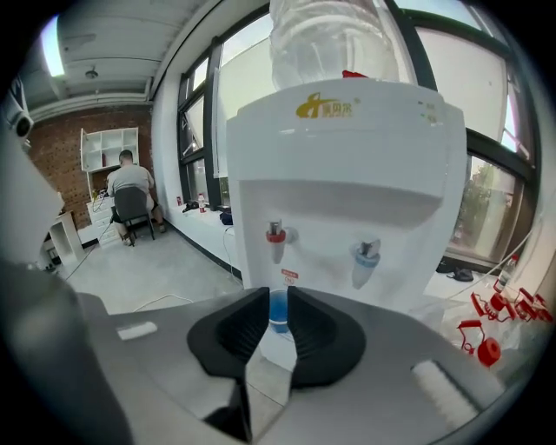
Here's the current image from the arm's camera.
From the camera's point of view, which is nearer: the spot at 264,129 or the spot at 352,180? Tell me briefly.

That would be the spot at 352,180.

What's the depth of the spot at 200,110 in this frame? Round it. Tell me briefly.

I'd estimate 1.22m.

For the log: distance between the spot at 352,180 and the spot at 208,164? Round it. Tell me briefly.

It comes to 1.47m.

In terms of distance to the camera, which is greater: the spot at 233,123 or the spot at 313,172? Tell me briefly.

I'd go with the spot at 233,123.

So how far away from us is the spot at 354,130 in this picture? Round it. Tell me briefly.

Roughly 0.09m from the viewpoint.

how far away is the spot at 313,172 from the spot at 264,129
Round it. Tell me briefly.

My estimate is 0.08m.

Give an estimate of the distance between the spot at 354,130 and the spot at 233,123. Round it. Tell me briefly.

Close to 0.15m.

